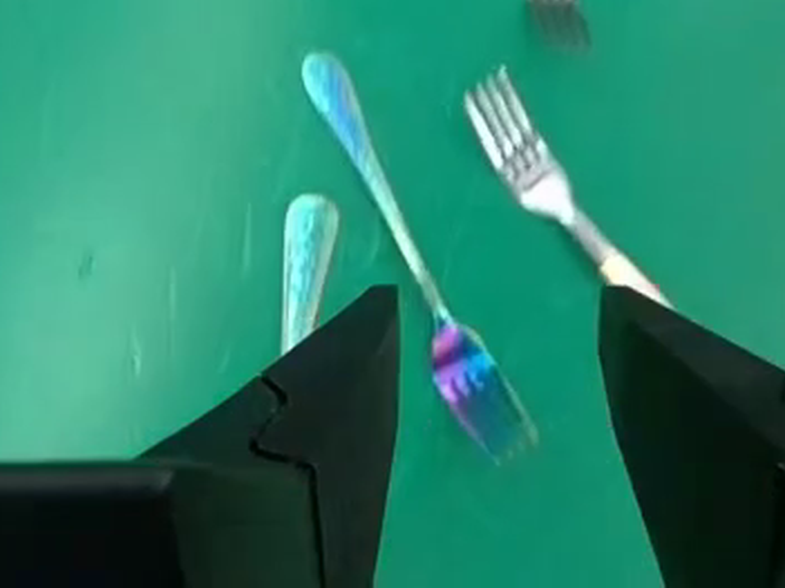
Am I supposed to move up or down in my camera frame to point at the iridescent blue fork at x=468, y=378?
down
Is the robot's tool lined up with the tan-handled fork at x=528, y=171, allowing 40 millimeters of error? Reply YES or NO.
NO.
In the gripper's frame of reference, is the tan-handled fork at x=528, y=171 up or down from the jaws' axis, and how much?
Down by 43 millimeters.
